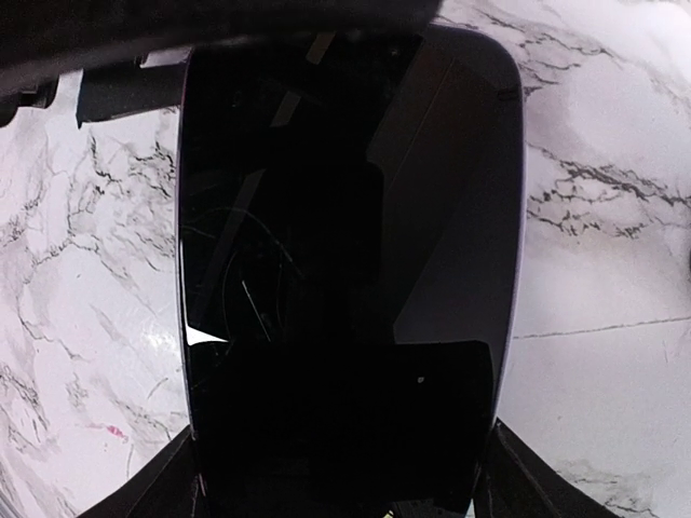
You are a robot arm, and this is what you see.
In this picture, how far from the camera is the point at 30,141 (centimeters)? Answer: Approx. 14.4 cm.
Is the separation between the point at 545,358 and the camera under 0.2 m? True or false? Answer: True.
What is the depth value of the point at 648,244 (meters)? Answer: Approx. 0.090 m.
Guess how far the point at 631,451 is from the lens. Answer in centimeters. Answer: Approx. 8.7 cm.
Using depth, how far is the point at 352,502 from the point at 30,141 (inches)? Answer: Approx. 8.5 in.
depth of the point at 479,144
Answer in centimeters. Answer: Approx. 7.4 cm.
